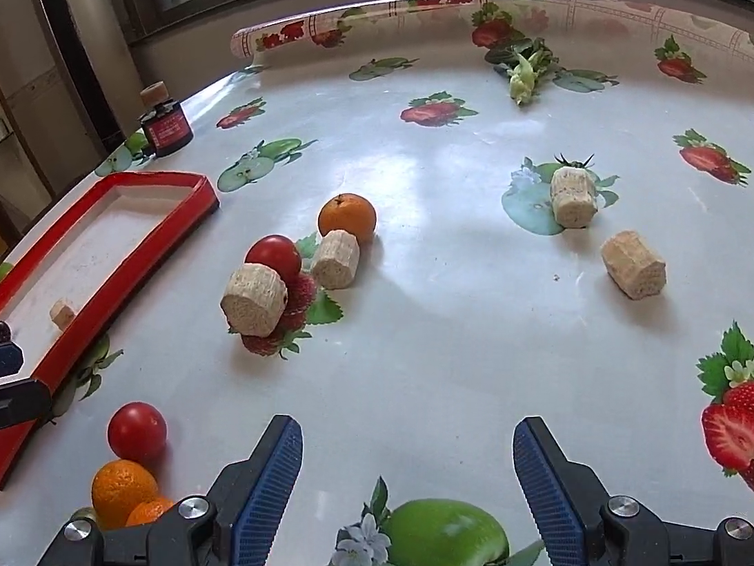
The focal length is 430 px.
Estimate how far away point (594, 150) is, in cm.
30.6
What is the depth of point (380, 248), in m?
0.260
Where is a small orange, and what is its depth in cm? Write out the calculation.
Pixel: (350, 213)
Edges: (320, 211), (376, 222)
Size in pixels = sqrt((376 - 320)^2 + (222 - 211)^2) = 57 px
True size ≈ 3.5 cm
Depth = focal length * true size / size in pixels = 430 * 3.5 / 57 = 26.4 cm
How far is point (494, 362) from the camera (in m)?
0.197
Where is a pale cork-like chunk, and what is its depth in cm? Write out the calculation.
Pixel: (338, 251)
Edges: (329, 288), (342, 230)
Size in pixels = sqrt((342 - 329)^2 + (288 - 230)^2) = 59 px
True size ≈ 3.4 cm
Depth = focal length * true size / size in pixels = 430 * 3.4 / 59 = 24.8 cm
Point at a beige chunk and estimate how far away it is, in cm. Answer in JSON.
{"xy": [254, 301], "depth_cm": 20.9}
